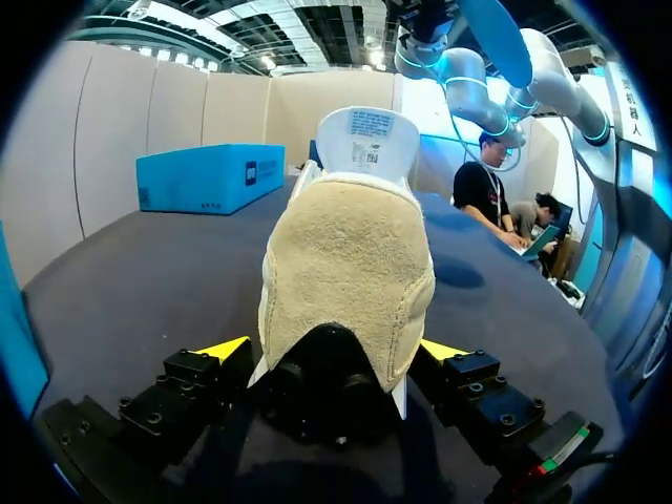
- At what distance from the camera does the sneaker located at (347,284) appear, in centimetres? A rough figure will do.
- 6 cm.
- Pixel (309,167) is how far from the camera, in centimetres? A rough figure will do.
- 14 cm.
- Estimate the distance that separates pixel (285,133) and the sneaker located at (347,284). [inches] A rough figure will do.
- 109 in.
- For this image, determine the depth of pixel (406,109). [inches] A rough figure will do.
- 65 in.
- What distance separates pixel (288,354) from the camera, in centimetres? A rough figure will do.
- 7 cm.
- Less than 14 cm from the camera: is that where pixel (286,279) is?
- Yes.
